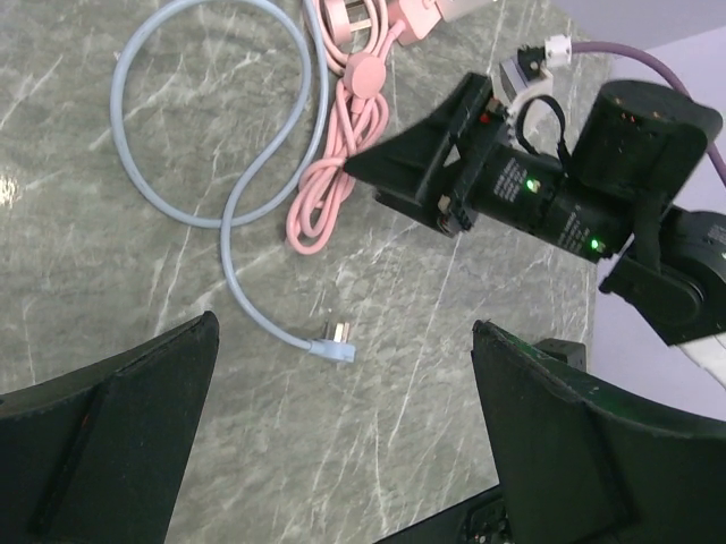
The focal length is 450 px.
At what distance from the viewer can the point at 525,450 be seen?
0.100m

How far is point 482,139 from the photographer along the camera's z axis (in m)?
0.330

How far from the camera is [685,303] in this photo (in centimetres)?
27.0

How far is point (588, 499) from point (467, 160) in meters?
0.291

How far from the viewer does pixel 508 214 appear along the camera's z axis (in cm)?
33.6

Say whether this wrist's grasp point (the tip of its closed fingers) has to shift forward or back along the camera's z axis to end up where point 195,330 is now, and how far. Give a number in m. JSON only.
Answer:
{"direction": "back", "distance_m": 0.019}

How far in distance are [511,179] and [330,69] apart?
0.655 ft

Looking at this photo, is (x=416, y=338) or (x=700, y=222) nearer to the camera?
(x=700, y=222)

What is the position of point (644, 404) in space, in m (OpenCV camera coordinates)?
(0.052, 0.023, 0.080)

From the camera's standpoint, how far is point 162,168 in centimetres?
31.9

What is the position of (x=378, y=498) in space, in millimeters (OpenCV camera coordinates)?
(18, 241, 476)

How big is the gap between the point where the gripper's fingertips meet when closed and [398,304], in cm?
33.4

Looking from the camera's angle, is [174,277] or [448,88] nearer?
[174,277]

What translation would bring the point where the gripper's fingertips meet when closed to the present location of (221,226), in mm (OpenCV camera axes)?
(-102, -55, 193)

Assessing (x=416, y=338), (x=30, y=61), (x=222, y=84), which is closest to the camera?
(x=30, y=61)

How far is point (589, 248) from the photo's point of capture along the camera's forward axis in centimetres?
31.2

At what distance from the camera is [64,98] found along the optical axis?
0.915ft

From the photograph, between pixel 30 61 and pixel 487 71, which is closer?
pixel 30 61

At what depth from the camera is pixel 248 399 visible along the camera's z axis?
37.3 centimetres

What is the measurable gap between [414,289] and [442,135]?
0.689 feet

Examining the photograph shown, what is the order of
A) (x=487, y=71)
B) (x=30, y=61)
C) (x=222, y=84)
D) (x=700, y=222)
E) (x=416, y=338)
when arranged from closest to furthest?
(x=30, y=61), (x=700, y=222), (x=222, y=84), (x=416, y=338), (x=487, y=71)

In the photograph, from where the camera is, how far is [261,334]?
37.7 centimetres

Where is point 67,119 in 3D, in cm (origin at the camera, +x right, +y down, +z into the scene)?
(-18.8, -10.0, 28.1)

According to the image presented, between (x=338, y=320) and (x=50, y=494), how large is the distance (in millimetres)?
358

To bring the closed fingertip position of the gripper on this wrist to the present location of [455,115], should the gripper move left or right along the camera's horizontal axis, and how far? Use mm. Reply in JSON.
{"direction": "right", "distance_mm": 72}

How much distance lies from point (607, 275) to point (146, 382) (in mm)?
294

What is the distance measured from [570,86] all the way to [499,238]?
12.07 inches
